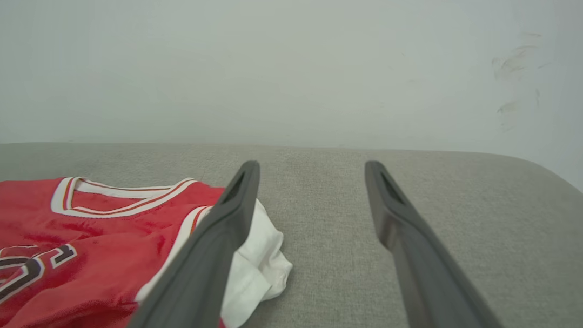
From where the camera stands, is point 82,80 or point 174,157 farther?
point 82,80

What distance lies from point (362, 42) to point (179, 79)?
1.357ft

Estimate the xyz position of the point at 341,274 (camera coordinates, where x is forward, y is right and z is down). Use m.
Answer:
(0.216, 0.041, 0.090)

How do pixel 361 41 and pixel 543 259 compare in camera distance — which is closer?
pixel 543 259

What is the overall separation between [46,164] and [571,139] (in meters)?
1.031

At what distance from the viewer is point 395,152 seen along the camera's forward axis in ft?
1.363

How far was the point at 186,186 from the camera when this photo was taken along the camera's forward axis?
1.033 ft

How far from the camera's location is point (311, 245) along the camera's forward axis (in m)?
0.242

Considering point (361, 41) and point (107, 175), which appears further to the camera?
point (361, 41)

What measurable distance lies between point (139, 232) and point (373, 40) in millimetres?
503

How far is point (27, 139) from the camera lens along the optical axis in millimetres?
766

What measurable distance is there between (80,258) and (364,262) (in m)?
0.222

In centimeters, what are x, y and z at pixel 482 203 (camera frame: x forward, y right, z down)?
(28.8, 22.1, 4.7)

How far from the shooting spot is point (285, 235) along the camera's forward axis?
9.98 inches

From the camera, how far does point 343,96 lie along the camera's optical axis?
22.40 inches

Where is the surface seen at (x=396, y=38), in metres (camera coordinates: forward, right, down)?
(0.496, 0.208, -0.250)

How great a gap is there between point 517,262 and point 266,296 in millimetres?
223

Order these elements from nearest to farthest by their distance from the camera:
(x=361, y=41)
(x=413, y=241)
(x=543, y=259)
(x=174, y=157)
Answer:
(x=413, y=241) < (x=543, y=259) < (x=174, y=157) < (x=361, y=41)

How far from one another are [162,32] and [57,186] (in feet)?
1.270

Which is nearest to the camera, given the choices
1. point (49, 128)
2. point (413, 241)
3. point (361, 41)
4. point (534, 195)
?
point (413, 241)

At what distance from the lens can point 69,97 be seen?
67.4cm

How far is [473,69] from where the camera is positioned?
50.0 centimetres

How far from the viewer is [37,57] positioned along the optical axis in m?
0.630
